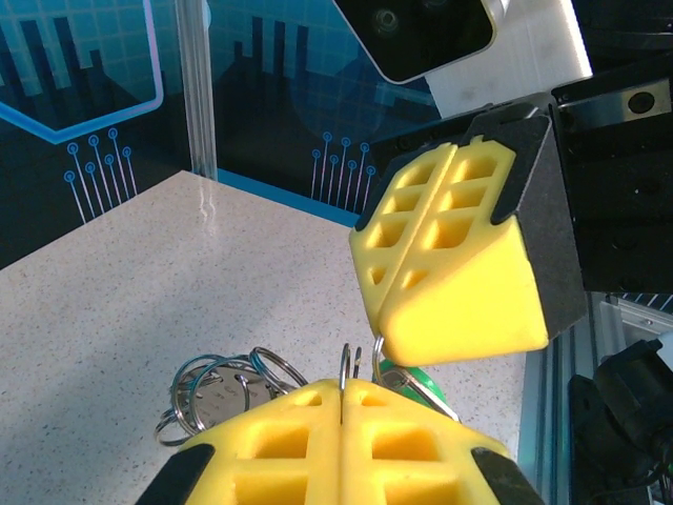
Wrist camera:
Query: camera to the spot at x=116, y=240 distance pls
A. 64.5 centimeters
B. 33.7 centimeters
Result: A.
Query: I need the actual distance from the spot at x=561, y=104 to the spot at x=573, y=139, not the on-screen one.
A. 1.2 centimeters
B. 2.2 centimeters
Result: A.
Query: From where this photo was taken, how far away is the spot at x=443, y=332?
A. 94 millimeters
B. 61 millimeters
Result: A.
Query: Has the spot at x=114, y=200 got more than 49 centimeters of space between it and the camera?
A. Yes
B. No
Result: A.
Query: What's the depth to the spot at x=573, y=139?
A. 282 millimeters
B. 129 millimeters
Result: B.
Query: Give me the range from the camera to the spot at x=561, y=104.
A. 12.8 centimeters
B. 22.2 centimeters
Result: A.
